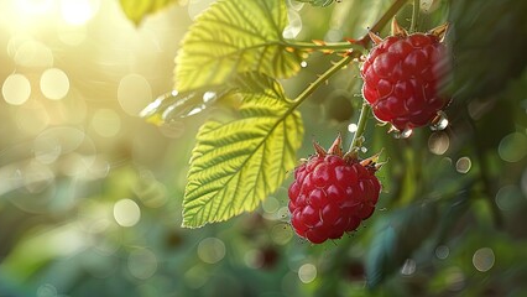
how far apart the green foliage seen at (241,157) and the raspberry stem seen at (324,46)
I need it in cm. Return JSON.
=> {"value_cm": 3.3}
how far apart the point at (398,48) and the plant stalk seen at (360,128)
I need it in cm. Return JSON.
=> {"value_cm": 3.0}
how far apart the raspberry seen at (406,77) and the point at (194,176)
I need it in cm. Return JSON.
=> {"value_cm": 5.5}
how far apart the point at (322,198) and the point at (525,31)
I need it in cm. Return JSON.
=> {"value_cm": 6.0}
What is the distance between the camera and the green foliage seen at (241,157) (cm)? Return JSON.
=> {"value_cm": 35.7}
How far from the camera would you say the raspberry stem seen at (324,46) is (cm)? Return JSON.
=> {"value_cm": 35.5}
